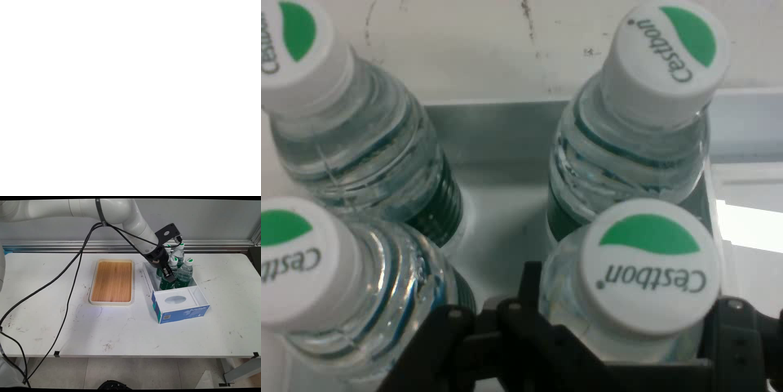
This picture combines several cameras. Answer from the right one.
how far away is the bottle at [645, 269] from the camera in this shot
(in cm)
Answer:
Maybe 12.5 cm.
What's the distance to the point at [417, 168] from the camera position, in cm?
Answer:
Around 20.0 cm.
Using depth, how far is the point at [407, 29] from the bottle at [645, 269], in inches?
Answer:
They're about 12.4 in apart.
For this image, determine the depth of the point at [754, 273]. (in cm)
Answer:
The camera is 23.3 cm from the point at [754, 273].
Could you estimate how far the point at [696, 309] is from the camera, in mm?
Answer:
I'd say 120 mm.
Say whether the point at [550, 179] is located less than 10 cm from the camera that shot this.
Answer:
no
